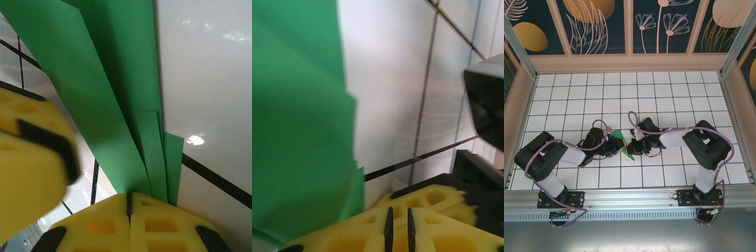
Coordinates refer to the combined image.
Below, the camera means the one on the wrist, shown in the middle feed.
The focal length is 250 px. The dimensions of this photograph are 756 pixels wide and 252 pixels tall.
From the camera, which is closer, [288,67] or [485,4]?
[288,67]

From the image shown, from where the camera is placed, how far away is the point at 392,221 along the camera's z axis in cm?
8.5

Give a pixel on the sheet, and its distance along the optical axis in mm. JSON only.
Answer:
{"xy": [265, 101], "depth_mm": 72}

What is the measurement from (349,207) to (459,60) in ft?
0.535

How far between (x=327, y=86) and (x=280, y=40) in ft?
0.074

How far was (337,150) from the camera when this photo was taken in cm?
10.1

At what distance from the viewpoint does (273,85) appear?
73mm

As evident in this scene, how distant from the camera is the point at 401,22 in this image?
0.412ft

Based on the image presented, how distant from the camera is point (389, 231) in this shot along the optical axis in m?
0.076

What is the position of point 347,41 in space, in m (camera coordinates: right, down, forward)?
(-0.011, -0.032, 0.096)

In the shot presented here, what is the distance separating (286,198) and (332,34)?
0.057 m

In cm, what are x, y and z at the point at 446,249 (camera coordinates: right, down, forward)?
(2.0, 3.6, 7.1)

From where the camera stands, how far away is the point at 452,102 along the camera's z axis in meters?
0.221

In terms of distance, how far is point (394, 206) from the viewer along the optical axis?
0.128 metres

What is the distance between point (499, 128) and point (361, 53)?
0.231 feet

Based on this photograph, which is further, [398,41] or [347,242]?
[398,41]

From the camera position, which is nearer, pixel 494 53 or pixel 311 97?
pixel 311 97

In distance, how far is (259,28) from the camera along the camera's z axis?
0.220ft
